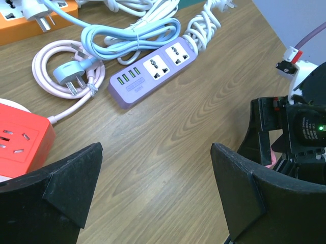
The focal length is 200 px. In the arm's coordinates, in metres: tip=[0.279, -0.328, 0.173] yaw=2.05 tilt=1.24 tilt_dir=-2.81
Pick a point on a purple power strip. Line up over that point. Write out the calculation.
Purple power strip: pixel (152, 71)
Going straight down, the gripper lands at: (118, 168)
Gap right in the image ≈ 0.037 m
Gap up in the image ≈ 0.147 m
Image right, in the arm's axes = (cos(yaw), sin(yaw)) = (cos(2.05), sin(2.05)) = (-0.461, 0.887)
Image up, in the arm's axes = (-sin(yaw), cos(yaw)) = (-0.887, -0.461)
Move = gap right * image right + gap up * image up = 0.037 * (-0.461, 0.887) + 0.147 * (-0.887, -0.461) = (-0.147, -0.035) m
Goal = tip + move = (0.279, -0.328) + (-0.147, -0.035) = (0.132, -0.363) m
Length of the move = sqrt((-0.147)^2 + (-0.035)^2) = 0.151 m
Lined up before the move (within 0.02 m)? 0.151 >= 0.02, so no
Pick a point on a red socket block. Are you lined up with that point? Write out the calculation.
Red socket block: pixel (20, 145)
Going straight down, the gripper lands at: (118, 168)
Gap right in the image ≈ -0.103 m
Gap up in the image ≈ 0.007 m
Image right, in the arm's axes = (cos(yaw), sin(yaw)) = (cos(2.05), sin(2.05)) = (-0.461, 0.887)
Image up, in the arm's axes = (-sin(yaw), cos(yaw)) = (-0.887, -0.461)
Move = gap right * image right + gap up * image up = -0.103 * (-0.461, 0.887) + 0.007 * (-0.887, -0.461) = (0.041, -0.095) m
Goal = tip + move = (0.279, -0.328) + (0.041, -0.095) = (0.320, -0.423) m
Length of the move = sqrt(0.041^2 + (-0.095)^2) = 0.103 m
Lined up (within 0.02 m)? 0.103 >= 0.02, so no
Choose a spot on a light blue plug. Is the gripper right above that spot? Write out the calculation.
Light blue plug: pixel (68, 81)
Going straight down, the gripper lands at: (118, 168)
Gap right in the image ≈ -0.079 m
Gap up in the image ≈ 0.106 m
Image right, in the arm's axes = (cos(yaw), sin(yaw)) = (cos(2.05), sin(2.05)) = (-0.461, 0.887)
Image up, in the arm's axes = (-sin(yaw), cos(yaw)) = (-0.887, -0.461)
Move = gap right * image right + gap up * image up = -0.079 * (-0.461, 0.887) + 0.106 * (-0.887, -0.461) = (-0.058, -0.119) m
Goal = tip + move = (0.279, -0.328) + (-0.058, -0.119) = (0.221, -0.447) m
Length of the move = sqrt((-0.058)^2 + (-0.119)^2) = 0.132 m
Lined up (within 0.02 m)? 0.132 >= 0.02, so no
